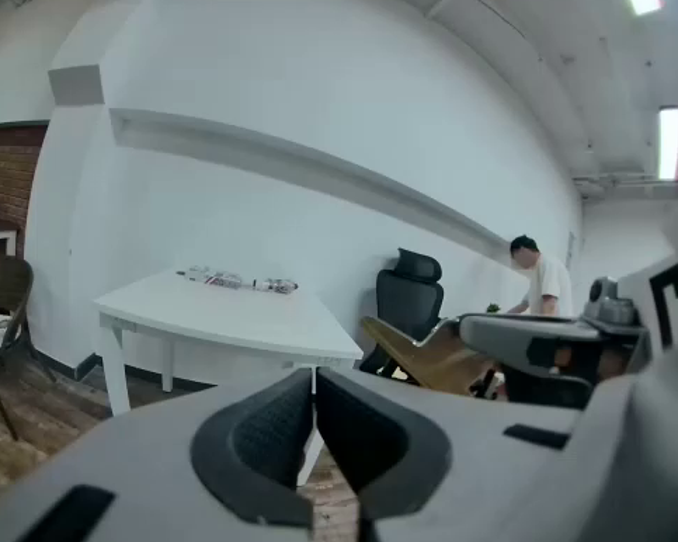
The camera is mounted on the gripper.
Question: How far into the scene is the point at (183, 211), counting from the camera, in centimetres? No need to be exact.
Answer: 87 cm

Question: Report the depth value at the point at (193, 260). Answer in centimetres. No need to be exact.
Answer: 93 cm

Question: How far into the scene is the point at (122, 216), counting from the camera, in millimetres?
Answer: 748 mm

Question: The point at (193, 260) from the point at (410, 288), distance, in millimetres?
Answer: 1226 mm

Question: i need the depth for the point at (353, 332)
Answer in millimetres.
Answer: 1343 mm

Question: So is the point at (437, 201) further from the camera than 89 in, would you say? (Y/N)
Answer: N

